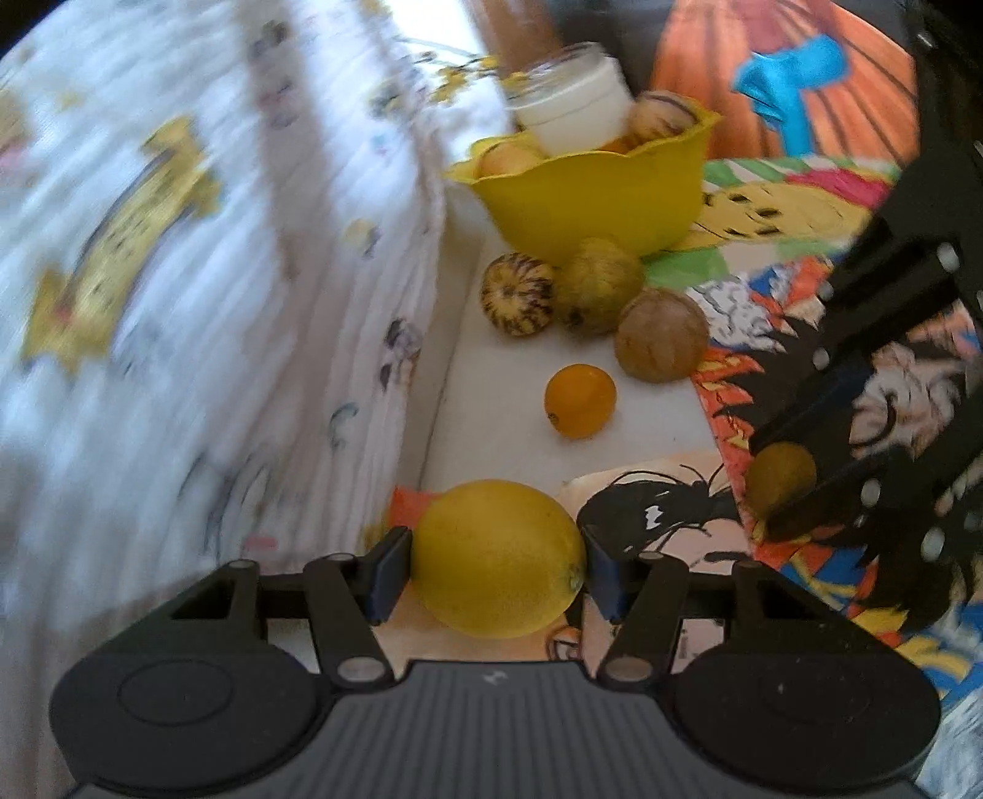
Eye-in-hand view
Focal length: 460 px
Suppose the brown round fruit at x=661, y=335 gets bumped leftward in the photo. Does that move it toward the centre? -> yes
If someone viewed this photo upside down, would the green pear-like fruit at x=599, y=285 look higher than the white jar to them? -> yes
